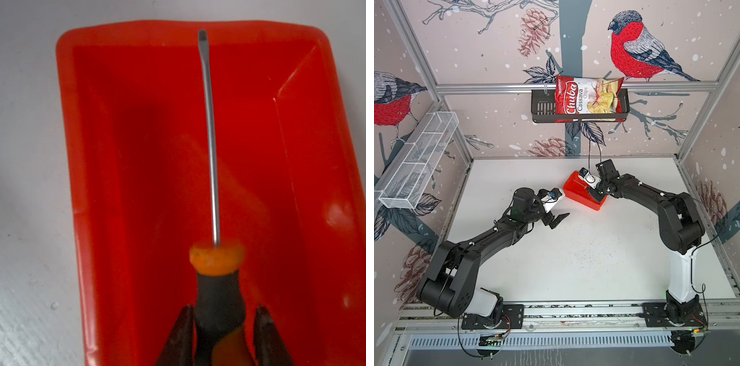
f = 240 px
The camera depth at the bin located at x=346, y=157 is eleven centimetres.
Of the point at x=296, y=68 and the point at x=215, y=297, the one with the larger depth is the point at x=296, y=68.
From the point at x=0, y=265 to the bin located at x=346, y=157 it is twenty centimetres.
Measured point to point, the point at x=86, y=20 and the point at x=296, y=68 are fifteen centimetres apart.
The range from the camera to the point at x=86, y=20 is eighteen centimetres.
